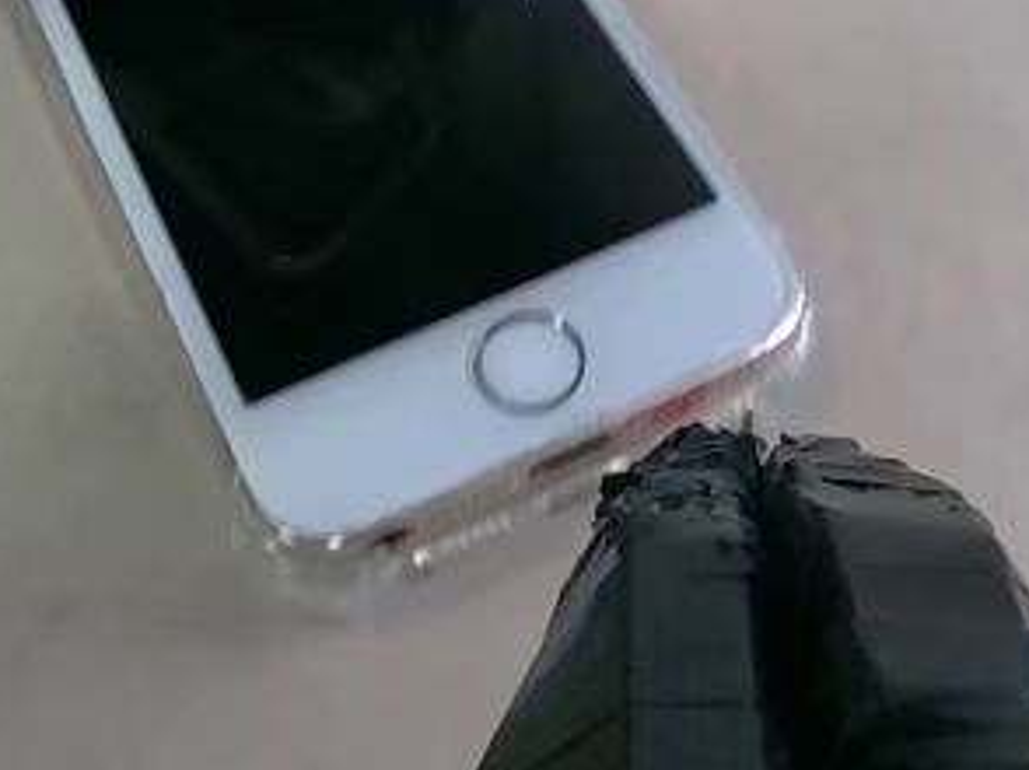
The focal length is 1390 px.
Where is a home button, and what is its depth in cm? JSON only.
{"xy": [530, 362], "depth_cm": 13.7}
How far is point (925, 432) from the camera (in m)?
0.140
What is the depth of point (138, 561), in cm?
13.3
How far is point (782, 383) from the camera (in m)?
0.142
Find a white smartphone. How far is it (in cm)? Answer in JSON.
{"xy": [442, 232], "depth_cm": 14.3}
